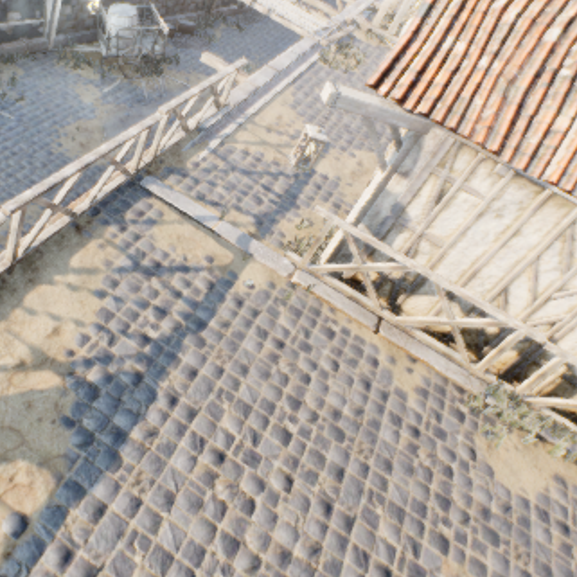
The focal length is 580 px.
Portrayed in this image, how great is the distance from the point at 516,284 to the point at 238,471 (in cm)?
466

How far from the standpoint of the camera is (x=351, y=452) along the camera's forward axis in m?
7.29

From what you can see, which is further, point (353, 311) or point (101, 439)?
point (353, 311)

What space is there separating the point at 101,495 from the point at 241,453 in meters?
1.65

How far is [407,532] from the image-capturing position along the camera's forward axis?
6904 millimetres

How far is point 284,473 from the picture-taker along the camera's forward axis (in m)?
6.64

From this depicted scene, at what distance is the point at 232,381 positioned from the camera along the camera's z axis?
7.13 m

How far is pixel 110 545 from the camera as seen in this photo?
5.23m

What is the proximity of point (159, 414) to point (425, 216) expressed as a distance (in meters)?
4.52

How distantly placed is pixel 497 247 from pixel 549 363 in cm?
178

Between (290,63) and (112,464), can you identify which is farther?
(290,63)

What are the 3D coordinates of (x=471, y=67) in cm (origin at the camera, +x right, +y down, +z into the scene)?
(221, -279, 754)

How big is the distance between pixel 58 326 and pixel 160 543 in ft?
8.60

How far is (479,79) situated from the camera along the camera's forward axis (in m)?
7.53

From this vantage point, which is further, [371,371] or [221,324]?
[371,371]

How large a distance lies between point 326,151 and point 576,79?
5.43 metres

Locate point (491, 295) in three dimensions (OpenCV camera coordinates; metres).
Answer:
(2.70, 0.05, 8.74)

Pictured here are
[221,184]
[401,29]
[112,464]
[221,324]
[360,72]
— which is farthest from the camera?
[401,29]

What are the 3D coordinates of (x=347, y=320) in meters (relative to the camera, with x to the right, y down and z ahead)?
(0.79, 0.44, 8.91)

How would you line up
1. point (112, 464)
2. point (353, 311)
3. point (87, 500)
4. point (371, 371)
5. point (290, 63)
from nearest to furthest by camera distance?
point (87, 500), point (112, 464), point (371, 371), point (353, 311), point (290, 63)

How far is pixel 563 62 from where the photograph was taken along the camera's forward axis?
772 cm

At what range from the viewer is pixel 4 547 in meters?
4.77

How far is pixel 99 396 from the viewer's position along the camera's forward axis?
6.13 meters
